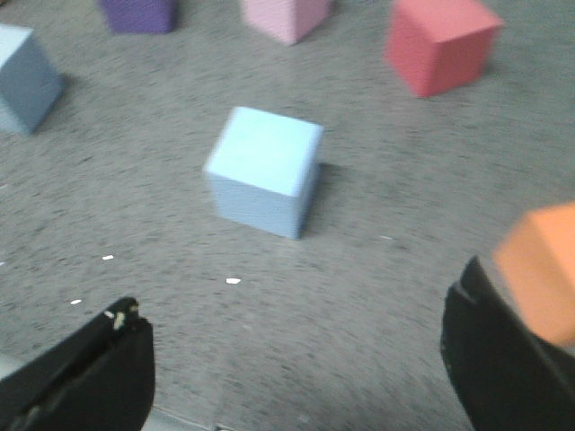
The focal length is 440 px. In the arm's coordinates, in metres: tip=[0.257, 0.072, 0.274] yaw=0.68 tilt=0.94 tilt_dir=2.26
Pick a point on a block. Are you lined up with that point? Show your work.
Block: at (262, 166)
Going straight down, the gripper lands at: (300, 419)
Error right in the image: about -0.020 m
Error up in the image: about 0.136 m
Image right, in the arm's axes = (cos(yaw), sin(yaw)) = (cos(0.68), sin(0.68)) = (0.778, 0.629)
Image up, in the arm's axes = (-sin(yaw), cos(yaw)) = (-0.629, 0.778)
Move = error right * image right + error up * image up = -0.020 * (0.778, 0.629) + 0.136 * (-0.629, 0.778) = (-0.101, 0.093) m
Target = tip + move = (0.257, 0.072) + (-0.101, 0.093) = (0.156, 0.165) m
Distance to move = sqrt((-0.101)^2 + 0.093^2) = 0.137 m
Lined up (within 0.02 m)? 0.137 >= 0.02, so no
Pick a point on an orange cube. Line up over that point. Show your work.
Orange cube: at (535, 255)
Going straight down, the gripper lands at: (300, 419)
Error right in the image: about 0.139 m
Error up in the image: about 0.080 m
Image right, in the arm's axes = (cos(yaw), sin(yaw)) = (cos(0.68), sin(0.68)) = (0.778, 0.629)
Image up, in the arm's axes = (-sin(yaw), cos(yaw)) = (-0.629, 0.778)
Move = error right * image right + error up * image up = 0.139 * (0.778, 0.629) + 0.080 * (-0.629, 0.778) = (0.058, 0.150) m
Target = tip + move = (0.257, 0.072) + (0.058, 0.150) = (0.315, 0.222) m
Distance to move = sqrt(0.058^2 + 0.150^2) = 0.161 m
Already lined up (within 0.02 m)? 0.161 >= 0.02, so no
